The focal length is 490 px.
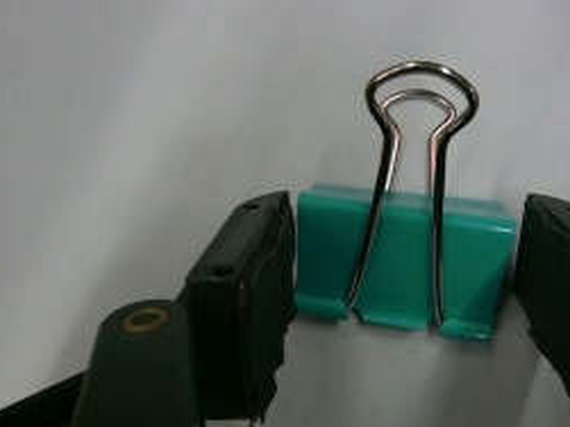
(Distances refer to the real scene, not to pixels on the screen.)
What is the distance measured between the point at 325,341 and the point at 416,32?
0.264 feet

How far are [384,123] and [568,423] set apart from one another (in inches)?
3.01

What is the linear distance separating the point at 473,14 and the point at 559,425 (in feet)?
0.33

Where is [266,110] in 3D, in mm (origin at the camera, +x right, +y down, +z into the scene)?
(-4, -26, 126)

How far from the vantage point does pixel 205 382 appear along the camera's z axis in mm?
74

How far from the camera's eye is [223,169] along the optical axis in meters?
0.12

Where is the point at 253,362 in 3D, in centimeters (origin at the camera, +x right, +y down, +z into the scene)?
(-0.4, 2.2, 7.3)

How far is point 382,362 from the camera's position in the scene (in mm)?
104

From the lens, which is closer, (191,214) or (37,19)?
(191,214)

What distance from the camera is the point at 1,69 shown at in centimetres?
14.6

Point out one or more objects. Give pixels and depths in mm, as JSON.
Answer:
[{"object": "green binder clip", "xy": [403, 260], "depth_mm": 95}, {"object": "white counter", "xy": [51, 89], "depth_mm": 141}]

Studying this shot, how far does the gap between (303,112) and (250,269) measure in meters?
0.06

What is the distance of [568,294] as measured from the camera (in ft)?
0.23

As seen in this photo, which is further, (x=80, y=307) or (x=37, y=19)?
(x=37, y=19)

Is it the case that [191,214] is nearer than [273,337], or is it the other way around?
[273,337]

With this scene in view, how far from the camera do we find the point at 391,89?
0.397ft

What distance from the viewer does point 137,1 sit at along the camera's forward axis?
0.14 m

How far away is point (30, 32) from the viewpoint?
14.8 centimetres
